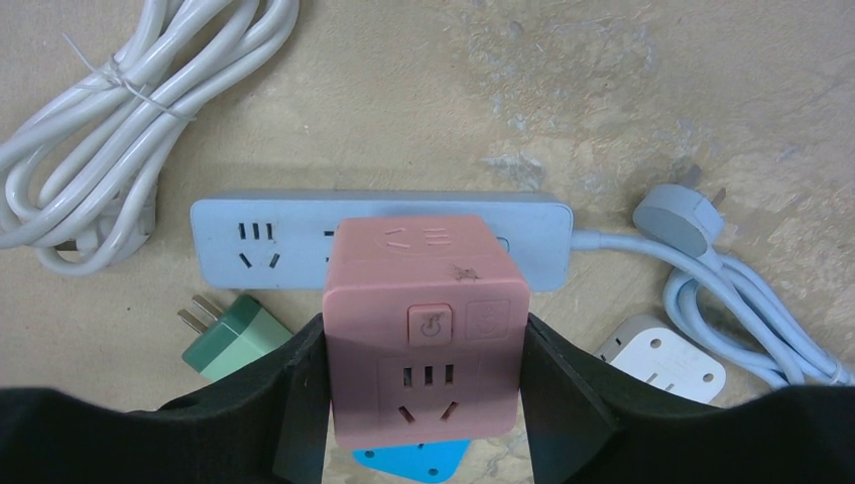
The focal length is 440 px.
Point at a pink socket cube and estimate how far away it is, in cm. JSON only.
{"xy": [425, 289], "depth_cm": 11.5}
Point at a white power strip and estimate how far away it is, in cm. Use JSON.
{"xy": [645, 350], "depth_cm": 23.5}
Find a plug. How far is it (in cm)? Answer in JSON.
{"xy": [244, 333], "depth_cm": 21.8}
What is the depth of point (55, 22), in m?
0.20
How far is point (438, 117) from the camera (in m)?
0.21
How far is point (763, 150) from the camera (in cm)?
21.5
